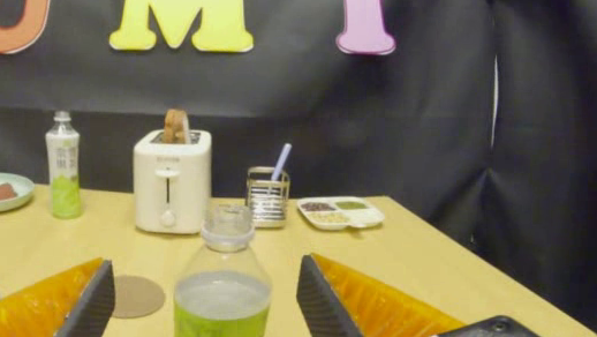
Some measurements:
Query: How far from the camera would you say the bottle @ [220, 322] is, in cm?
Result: 20.0 centimetres
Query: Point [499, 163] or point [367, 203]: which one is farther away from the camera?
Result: point [499, 163]
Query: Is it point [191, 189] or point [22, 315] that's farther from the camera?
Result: point [191, 189]
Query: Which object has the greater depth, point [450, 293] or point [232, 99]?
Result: point [232, 99]
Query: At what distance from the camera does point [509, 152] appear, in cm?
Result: 95.6 centimetres
